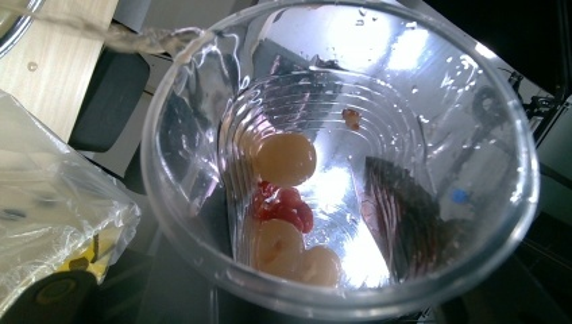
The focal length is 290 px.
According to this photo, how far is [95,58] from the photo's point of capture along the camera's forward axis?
371 mm

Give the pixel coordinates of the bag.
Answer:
(61, 216)

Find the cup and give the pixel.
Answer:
(432,101)

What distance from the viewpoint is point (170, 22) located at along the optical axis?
1385mm

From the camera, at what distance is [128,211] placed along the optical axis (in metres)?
0.255
